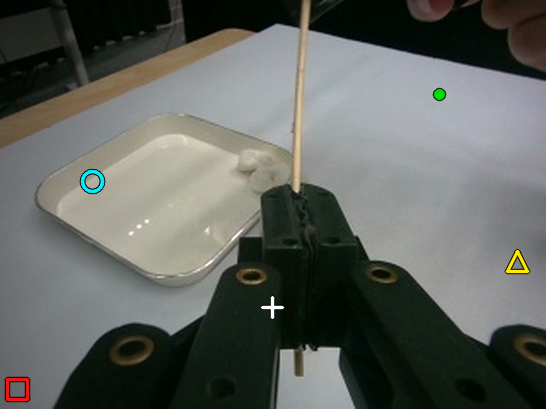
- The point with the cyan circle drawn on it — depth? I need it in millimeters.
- Roughly 291 mm.
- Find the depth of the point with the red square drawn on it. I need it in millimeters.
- Roughly 175 mm.
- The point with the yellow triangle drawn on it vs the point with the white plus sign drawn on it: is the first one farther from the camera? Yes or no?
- Yes.
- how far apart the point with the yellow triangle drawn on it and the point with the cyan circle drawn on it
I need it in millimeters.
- Roughly 312 mm.
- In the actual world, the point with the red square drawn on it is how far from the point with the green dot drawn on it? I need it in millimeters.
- Roughly 451 mm.
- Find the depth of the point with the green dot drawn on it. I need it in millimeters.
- Roughly 422 mm.
